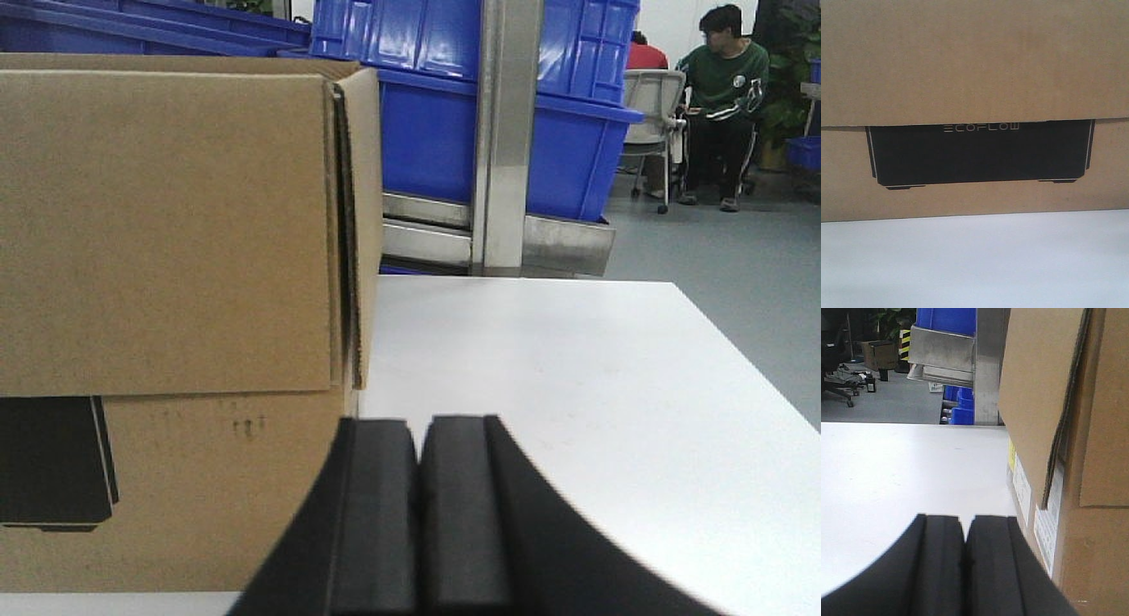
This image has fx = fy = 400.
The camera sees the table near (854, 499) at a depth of 494 millimetres.
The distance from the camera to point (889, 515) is 466 millimetres.
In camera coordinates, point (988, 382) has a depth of 717 millimetres.
